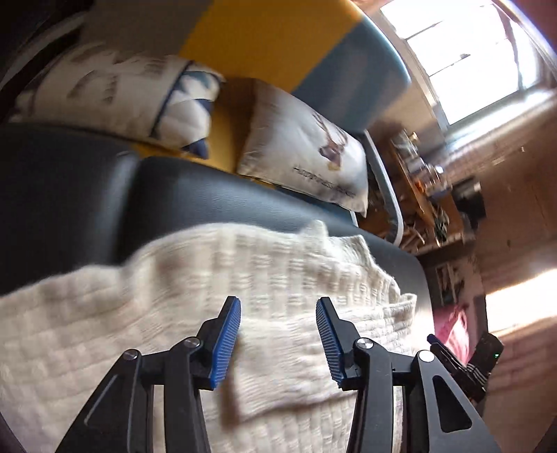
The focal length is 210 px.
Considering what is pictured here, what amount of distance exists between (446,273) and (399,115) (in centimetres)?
201.4

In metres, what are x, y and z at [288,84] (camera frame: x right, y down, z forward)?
(0.035, -0.494, 0.534)

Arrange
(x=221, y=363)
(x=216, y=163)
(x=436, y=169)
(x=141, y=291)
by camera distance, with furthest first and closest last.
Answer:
(x=436, y=169)
(x=216, y=163)
(x=141, y=291)
(x=221, y=363)

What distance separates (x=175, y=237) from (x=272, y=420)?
0.577 ft

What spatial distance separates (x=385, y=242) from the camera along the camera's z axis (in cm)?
46.2

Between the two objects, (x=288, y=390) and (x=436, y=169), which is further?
(x=436, y=169)

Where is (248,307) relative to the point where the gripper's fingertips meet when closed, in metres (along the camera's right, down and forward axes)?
(-0.024, 0.019, 0.043)

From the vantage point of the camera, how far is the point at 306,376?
6.79 inches

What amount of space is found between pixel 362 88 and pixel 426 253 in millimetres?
2355

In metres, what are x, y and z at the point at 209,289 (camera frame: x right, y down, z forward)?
(-0.051, 0.035, 0.156)

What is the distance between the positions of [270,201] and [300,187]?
1.140 ft

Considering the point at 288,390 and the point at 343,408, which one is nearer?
the point at 288,390

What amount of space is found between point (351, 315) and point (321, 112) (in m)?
0.678

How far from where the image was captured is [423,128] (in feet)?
3.256

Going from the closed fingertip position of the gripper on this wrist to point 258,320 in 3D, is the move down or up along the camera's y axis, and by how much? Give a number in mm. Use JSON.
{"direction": "down", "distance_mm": 30}

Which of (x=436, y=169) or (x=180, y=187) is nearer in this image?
(x=180, y=187)

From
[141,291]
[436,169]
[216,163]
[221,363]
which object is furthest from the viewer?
[436,169]

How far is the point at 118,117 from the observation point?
0.256 metres

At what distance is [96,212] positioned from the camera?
13.0 cm

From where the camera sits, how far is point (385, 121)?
3.188ft

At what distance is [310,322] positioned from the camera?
0.203 meters

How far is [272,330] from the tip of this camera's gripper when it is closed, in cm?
5.8

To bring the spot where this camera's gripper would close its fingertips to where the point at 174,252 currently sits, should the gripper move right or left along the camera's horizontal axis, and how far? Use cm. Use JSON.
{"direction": "left", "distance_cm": 7.2}

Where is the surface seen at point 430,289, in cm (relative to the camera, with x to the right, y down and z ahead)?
(186.0, 55.3, 206.7)

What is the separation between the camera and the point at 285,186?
55.9 cm

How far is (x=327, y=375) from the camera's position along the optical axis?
18.9 cm

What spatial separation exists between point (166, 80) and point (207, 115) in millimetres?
132
